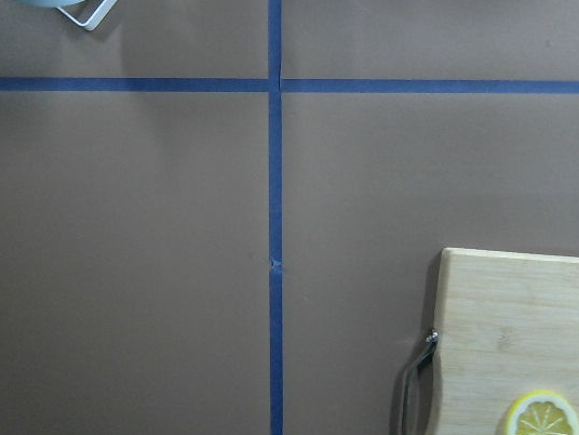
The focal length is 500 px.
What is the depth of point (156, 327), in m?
0.38
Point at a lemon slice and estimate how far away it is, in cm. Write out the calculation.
Location: (541, 420)
Endpoints: (507, 419), (578, 419)
Span in the image = 578 - 507 = 71 px
Actual span ~ 5.4 cm
Distance = focal length * actual span / span in the image = 500 * 5.4 / 71 = 38.0 cm
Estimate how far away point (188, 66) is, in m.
0.37
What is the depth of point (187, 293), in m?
0.38
